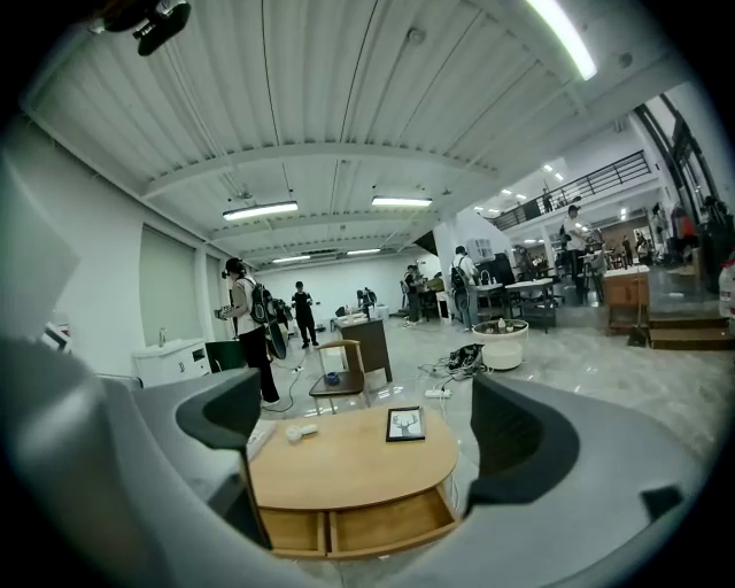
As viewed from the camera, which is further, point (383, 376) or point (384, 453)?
point (383, 376)

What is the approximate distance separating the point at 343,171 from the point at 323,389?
2.740 meters

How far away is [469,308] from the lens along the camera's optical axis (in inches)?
122.38

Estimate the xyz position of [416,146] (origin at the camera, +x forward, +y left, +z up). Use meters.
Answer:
(1.898, -0.707, 1.936)

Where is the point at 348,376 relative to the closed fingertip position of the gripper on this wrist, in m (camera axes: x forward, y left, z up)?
(1.232, 0.116, -0.646)

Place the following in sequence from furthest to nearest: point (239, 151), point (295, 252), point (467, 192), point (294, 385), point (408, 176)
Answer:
point (295, 252), point (467, 192), point (408, 176), point (294, 385), point (239, 151)

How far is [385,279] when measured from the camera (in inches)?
192.84

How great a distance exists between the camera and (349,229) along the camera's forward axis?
4179 millimetres

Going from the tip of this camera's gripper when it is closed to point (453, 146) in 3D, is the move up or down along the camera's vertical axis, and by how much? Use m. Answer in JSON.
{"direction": "up", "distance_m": 2.091}

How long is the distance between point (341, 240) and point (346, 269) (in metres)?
0.787

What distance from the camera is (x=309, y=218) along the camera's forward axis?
11.419 ft

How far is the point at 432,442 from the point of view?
0.506m

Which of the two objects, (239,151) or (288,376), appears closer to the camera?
(239,151)

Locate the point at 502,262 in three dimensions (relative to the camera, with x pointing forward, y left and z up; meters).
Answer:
(3.183, -3.013, 0.612)

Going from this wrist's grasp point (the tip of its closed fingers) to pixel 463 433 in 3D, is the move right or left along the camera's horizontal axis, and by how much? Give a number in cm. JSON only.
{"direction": "right", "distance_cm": 68.6}

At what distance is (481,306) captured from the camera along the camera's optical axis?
11.242ft

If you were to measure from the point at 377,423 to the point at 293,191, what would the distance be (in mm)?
3112

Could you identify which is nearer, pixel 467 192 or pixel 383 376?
pixel 383 376

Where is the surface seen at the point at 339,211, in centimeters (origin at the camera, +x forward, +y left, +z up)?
(351.8, 51.6, 167.8)

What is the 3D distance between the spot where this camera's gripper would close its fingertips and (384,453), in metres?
0.686

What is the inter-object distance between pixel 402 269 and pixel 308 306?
2.795 m

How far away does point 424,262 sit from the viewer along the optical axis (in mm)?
5058

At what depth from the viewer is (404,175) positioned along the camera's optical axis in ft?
8.365

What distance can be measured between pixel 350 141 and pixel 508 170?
9.156ft

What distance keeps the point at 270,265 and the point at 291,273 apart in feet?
2.124

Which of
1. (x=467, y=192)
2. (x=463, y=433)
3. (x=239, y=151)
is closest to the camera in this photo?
(x=463, y=433)

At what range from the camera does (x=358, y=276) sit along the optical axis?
188.38 inches
